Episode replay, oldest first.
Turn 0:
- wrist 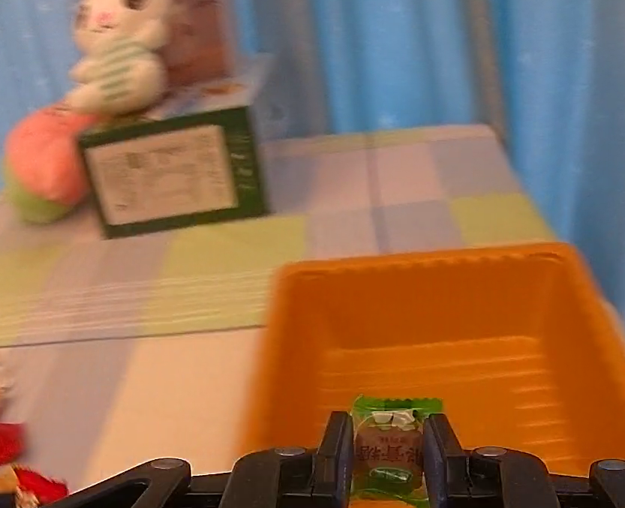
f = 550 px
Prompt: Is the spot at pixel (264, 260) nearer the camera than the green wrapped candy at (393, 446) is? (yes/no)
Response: No.

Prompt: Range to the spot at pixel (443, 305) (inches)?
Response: 15.5

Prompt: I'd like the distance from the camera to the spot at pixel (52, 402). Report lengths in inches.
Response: 16.4

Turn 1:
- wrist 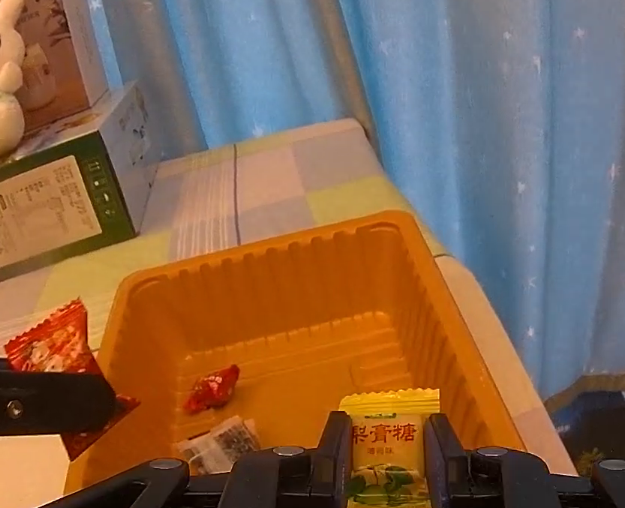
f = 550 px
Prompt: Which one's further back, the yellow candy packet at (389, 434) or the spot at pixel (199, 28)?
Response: spot at pixel (199, 28)

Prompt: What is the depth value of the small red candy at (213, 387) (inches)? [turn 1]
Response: 13.9

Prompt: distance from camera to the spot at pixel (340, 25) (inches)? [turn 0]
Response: 31.5

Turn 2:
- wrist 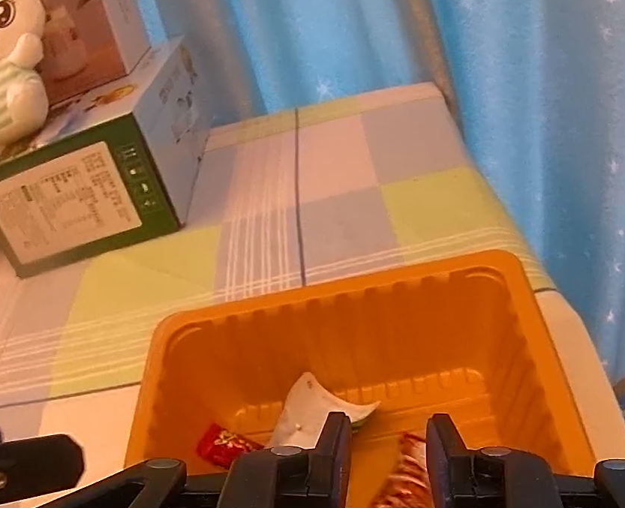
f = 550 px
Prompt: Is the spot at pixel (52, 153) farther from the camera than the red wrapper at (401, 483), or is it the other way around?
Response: spot at pixel (52, 153)

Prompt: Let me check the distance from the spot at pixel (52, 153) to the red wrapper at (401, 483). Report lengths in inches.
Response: 16.3

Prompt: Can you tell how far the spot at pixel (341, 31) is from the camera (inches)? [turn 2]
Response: 29.3

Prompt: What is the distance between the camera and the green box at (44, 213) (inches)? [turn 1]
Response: 22.4

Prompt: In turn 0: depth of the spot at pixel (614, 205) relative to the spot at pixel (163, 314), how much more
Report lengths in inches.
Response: 12.0

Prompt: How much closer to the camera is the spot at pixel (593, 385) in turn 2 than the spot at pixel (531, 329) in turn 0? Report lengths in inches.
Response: 4.1

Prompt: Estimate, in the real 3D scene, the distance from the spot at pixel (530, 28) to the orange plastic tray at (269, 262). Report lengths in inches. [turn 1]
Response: 21.1

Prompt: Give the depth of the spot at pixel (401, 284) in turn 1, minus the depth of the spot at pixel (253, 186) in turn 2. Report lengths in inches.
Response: -7.7

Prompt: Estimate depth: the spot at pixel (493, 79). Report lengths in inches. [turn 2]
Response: 27.9

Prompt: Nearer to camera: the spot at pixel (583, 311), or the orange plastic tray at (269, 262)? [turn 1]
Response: orange plastic tray at (269, 262)

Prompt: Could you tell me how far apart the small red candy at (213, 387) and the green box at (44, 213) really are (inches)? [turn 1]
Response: 13.5

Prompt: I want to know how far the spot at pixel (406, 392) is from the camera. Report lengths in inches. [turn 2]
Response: 12.8

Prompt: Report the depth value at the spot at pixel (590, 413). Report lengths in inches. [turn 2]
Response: 10.7

